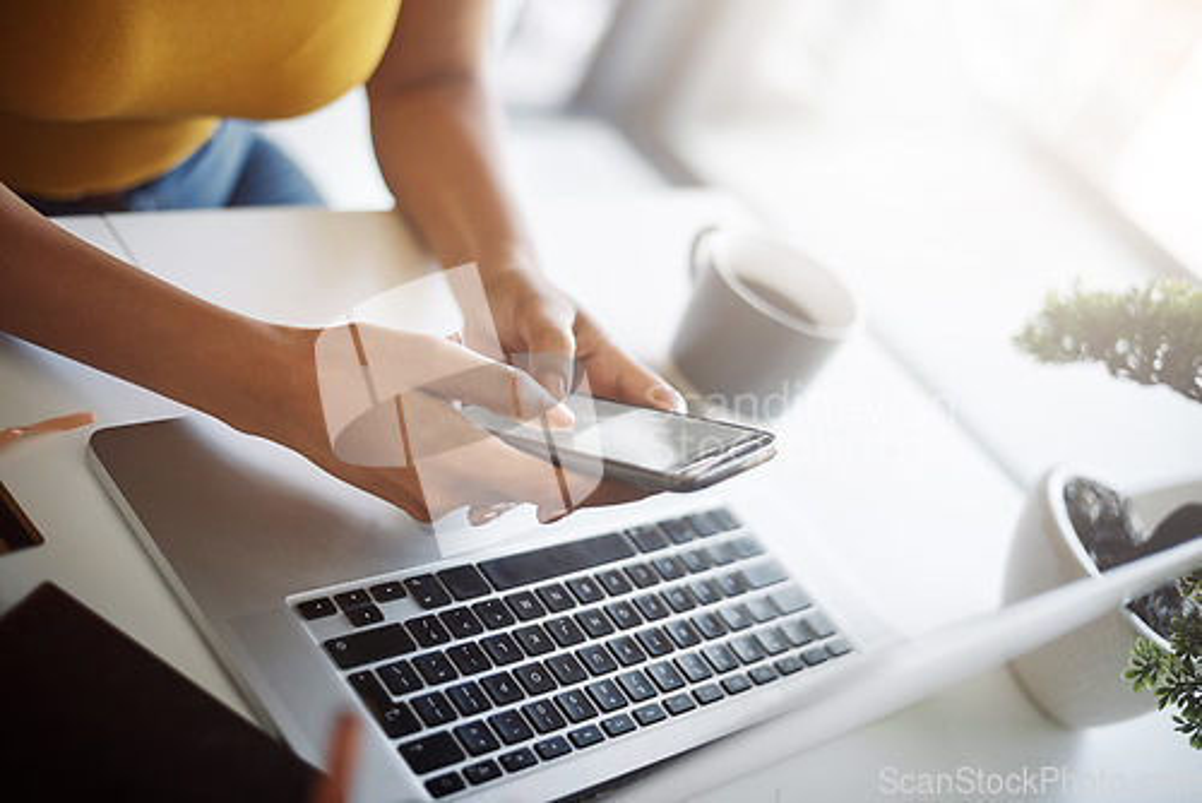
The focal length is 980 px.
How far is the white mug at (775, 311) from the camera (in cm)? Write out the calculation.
Edges: (689, 256), (859, 321)
True size: about 11.3 cm
Size in the image = sqrt((859 - 689)^2 + (321 - 256)^2) = 182 px
Distance from the camera = focal length * true size / size in the image = 980 * 11.3 / 182 = 60.8 cm
